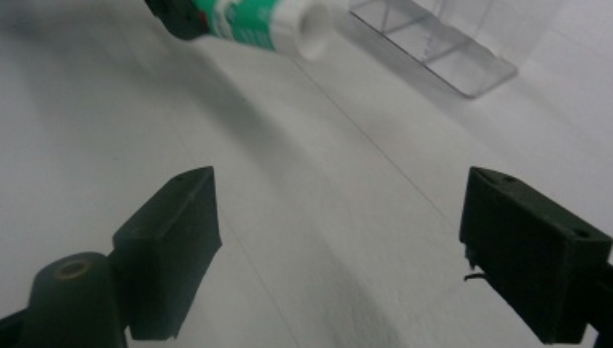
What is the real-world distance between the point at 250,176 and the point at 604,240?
14.8 centimetres

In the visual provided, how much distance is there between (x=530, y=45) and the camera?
215 mm

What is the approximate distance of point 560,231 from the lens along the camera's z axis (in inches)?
2.61

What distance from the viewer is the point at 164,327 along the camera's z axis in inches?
2.64

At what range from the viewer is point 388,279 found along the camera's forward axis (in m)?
0.157

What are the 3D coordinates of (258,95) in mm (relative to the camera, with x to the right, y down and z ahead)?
(-30, -49, 220)

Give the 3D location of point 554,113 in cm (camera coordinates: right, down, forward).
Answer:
(16.1, -3.9, 22.4)

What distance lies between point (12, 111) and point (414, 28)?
0.854ft

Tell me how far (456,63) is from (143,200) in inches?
8.46

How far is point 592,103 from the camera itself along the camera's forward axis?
9.12 inches

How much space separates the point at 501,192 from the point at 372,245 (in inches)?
3.59

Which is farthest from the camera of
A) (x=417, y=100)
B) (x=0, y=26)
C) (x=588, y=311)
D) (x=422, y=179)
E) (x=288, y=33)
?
(x=0, y=26)

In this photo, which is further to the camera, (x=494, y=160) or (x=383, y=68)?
(x=383, y=68)

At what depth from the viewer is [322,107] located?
217mm

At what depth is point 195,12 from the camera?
165mm

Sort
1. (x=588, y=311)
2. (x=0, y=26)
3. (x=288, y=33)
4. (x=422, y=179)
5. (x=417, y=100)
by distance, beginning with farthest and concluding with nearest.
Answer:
(x=0, y=26) → (x=417, y=100) → (x=422, y=179) → (x=288, y=33) → (x=588, y=311)

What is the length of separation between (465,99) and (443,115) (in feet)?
0.081

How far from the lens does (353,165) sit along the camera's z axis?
192 mm

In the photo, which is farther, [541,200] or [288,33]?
[288,33]

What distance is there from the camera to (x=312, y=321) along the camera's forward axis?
0.145 metres

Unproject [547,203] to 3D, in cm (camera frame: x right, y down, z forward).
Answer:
(5.3, 0.7, 7.6)

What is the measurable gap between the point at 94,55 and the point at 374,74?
19.0cm
